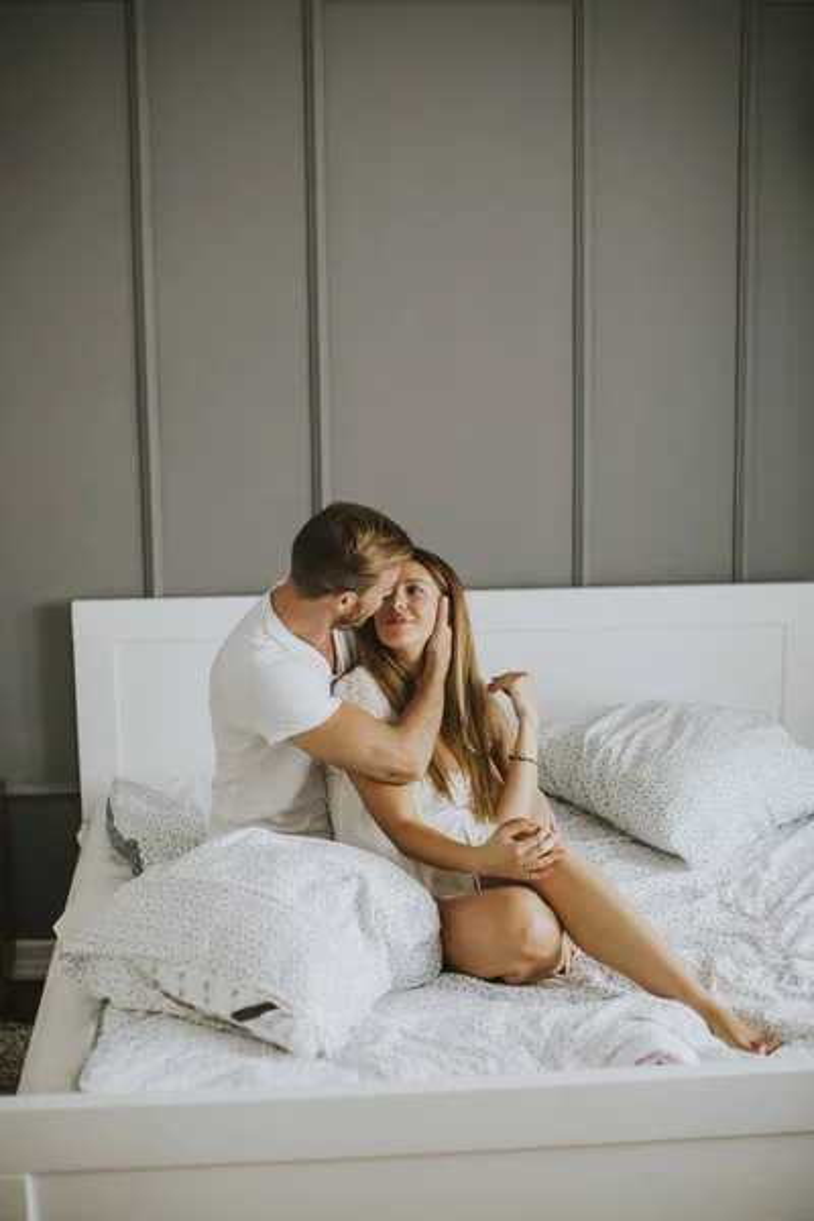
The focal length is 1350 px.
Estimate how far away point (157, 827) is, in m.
2.770
